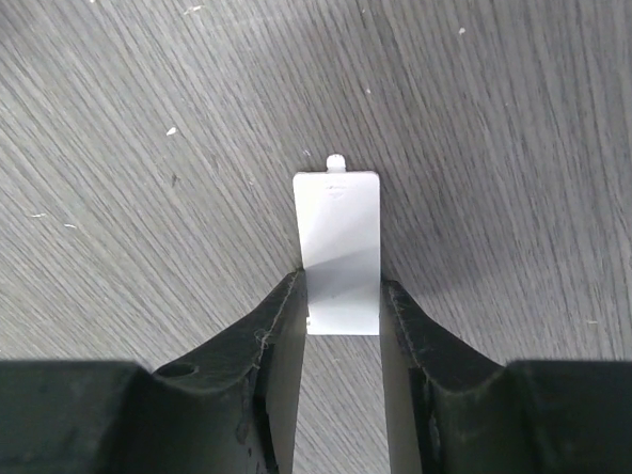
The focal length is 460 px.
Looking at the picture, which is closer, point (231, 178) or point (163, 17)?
point (163, 17)

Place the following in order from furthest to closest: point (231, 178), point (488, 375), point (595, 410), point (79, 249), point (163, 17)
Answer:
point (79, 249) → point (231, 178) → point (163, 17) → point (488, 375) → point (595, 410)

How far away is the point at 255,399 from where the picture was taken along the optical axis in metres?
0.067

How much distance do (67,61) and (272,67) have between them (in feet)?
0.170

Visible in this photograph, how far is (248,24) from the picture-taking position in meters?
0.109

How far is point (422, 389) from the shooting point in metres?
0.062

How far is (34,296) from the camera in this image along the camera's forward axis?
6.60 inches

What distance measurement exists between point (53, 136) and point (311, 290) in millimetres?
86

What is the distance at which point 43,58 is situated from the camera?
12.0cm

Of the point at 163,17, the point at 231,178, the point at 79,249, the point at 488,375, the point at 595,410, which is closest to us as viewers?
the point at 595,410

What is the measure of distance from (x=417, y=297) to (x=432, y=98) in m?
0.066

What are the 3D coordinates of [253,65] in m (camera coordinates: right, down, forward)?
(-0.015, -0.042, 0.115)

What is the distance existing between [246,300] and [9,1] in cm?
10.2

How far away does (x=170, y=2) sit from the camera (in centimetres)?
10.9

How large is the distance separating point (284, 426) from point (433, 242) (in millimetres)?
70

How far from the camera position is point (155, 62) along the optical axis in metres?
0.117

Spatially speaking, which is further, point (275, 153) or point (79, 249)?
point (79, 249)

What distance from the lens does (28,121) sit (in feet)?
0.426

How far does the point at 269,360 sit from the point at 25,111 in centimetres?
10.1

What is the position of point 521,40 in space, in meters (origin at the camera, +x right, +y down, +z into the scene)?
(0.048, -0.046, 0.104)

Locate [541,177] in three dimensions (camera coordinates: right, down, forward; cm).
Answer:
(6.2, -1.6, 12.2)

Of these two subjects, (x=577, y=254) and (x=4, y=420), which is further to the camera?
(x=577, y=254)

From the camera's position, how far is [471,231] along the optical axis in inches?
5.28
